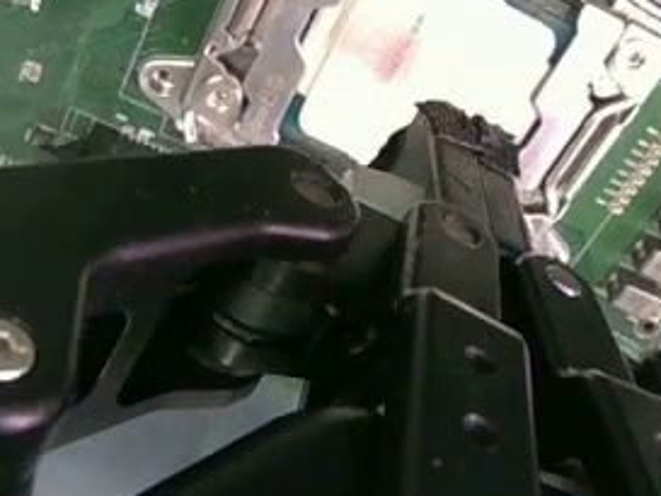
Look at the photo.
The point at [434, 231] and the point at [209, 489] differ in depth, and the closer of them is the point at [209, 489].
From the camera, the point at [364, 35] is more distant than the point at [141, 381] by 8.1 centimetres.
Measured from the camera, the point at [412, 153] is 14.7 centimetres away.
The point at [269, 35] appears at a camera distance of 18.8 centimetres.
